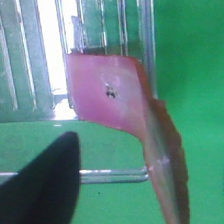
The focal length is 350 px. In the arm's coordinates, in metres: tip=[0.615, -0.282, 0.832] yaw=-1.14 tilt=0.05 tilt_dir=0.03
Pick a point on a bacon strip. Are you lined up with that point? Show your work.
Bacon strip: at (121, 98)
Where the gripper would land: (149, 80)
Error right in the image ≈ -0.016 m
Error up in the image ≈ -0.006 m
Image right, in the arm's axes = (cos(yaw), sin(yaw)) = (cos(-1.14), sin(-1.14)) = (0.418, -0.909)
Image up, in the arm's axes = (-sin(yaw), cos(yaw)) = (0.909, 0.418)
Move = error right × image right + error up × image up = -0.016 × (0.418, -0.909) + (-0.006) × (0.909, 0.418) = (-0.012, 0.012) m
Goal = tip + move = (0.615, -0.282) + (-0.012, 0.012) = (0.603, -0.270) m
Distance to move = √((-0.012)² + 0.012²) = 0.017 m
Lined up (within 0.02 m)? 0.017 < 0.02, so yes
